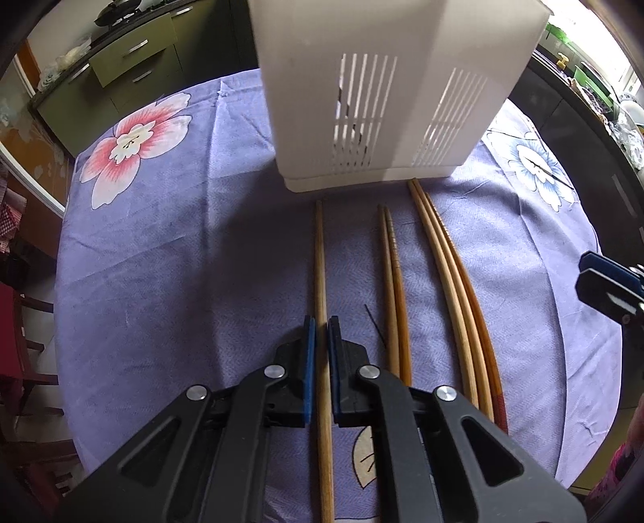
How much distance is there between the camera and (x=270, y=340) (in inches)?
5.01

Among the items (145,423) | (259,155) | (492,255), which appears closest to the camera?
(145,423)

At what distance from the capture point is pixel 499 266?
0.476 feet

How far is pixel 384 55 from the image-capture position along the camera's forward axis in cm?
7.0

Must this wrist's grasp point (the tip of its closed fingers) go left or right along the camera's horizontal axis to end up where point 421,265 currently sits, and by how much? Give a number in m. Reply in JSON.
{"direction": "right", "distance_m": 0.063}

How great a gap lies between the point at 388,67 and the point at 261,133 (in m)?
0.132

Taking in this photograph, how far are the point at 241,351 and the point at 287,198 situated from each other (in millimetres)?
99

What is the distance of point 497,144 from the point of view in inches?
7.63

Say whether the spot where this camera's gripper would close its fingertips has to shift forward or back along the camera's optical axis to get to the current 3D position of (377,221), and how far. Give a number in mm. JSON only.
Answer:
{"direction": "forward", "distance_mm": 22}

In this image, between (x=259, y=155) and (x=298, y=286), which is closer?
(x=298, y=286)

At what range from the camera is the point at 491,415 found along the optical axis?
10.5 centimetres

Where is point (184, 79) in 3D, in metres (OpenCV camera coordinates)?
(-0.870, -1.182, 1.081)

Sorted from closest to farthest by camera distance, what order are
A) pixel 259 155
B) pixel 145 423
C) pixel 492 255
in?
pixel 145 423 < pixel 492 255 < pixel 259 155

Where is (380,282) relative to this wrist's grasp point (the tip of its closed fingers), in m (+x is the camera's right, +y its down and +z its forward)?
(0.035, -0.024, 0.009)

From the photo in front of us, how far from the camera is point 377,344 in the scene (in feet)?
0.420

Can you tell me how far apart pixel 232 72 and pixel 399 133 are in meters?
1.851

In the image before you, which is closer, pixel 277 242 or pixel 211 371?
pixel 211 371

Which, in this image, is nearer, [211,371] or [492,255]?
[211,371]

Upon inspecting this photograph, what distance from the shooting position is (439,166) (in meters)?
0.153

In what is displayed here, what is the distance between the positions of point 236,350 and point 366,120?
138mm

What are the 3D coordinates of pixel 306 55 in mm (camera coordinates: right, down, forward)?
(-5, -77, 68)

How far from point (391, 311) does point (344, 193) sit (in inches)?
3.22

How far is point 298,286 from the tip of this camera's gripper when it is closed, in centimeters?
2.6

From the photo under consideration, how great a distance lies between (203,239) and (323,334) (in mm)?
96

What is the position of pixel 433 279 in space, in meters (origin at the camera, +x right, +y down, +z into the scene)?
(0.070, 0.009, 0.141)

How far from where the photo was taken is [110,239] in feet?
0.484

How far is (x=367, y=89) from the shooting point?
0.287 ft
